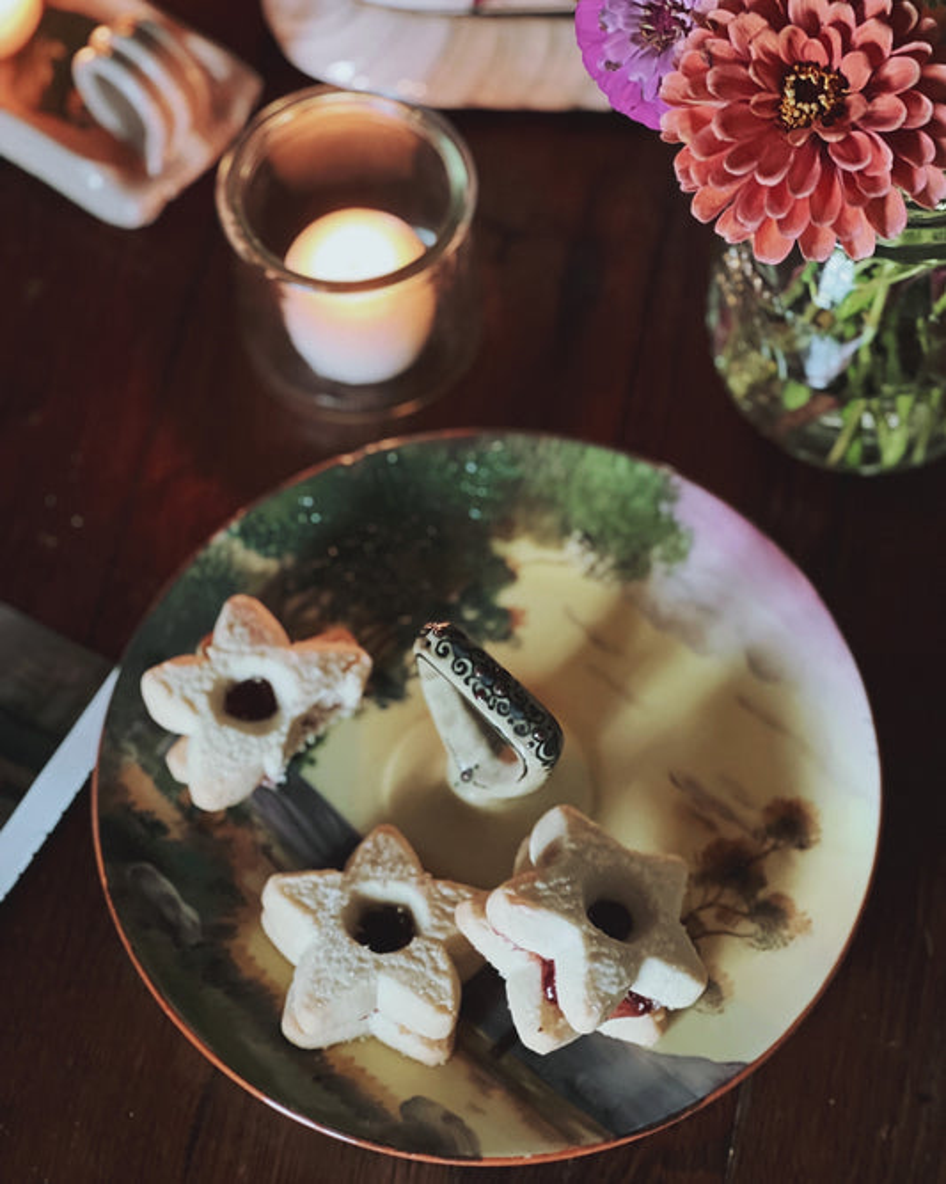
The jam filled cookie at x=588, y=936 lies at roughly 18.5 inches from the camera.
Comparing the star shaped cookie at x=371, y=950 and the glass votive holder, the smaller distance from the camera belongs to the star shaped cookie.
From the lens, the ceramic tray at x=645, y=760 is about 21.0 inches away.
The lit candle at x=359, y=315 appears at a camera distance of 22.1 inches.
